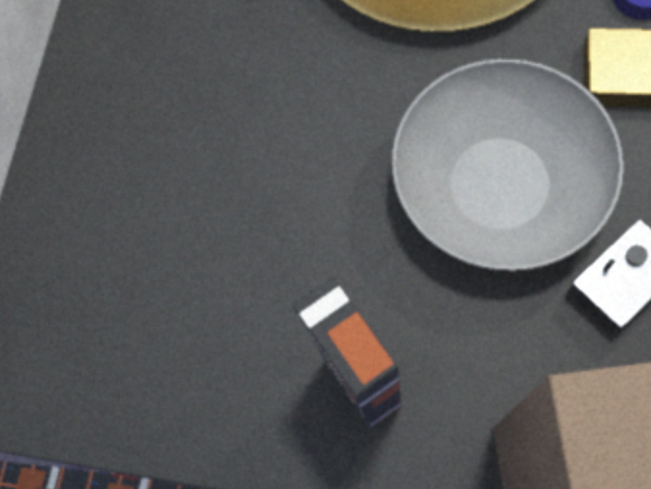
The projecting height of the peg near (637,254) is 0.7 cm.
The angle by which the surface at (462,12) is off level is 27 degrees.
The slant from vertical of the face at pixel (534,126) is 57 degrees.
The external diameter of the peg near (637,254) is 1.6 cm.
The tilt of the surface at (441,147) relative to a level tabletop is 33 degrees.
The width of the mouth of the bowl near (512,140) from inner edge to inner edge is 16.5 cm.
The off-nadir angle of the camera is 18 degrees.
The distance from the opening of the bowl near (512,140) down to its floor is 4.6 cm.
